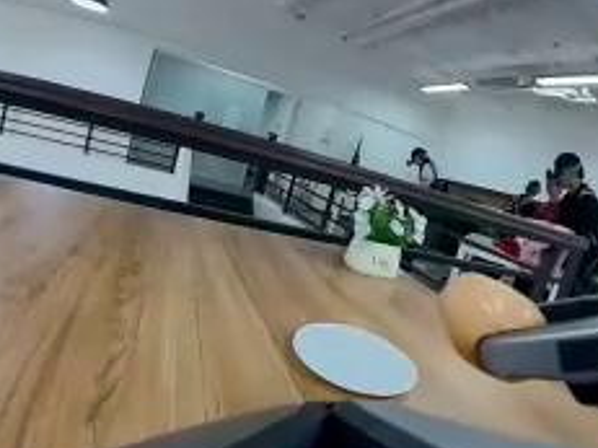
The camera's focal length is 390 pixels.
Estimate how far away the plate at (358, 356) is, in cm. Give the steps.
True span ≈ 15.5 cm
Opposite edges: (293, 336), (415, 385)
Apparent span = √((415 − 293)² + (385 − 336)²) = 131 px
Distance from the camera = focal length × true span ÷ apparent span = 390 × 15.5 ÷ 131 = 46.1 cm
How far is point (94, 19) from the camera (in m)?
4.87
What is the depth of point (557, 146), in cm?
471.7
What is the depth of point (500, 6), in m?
3.74
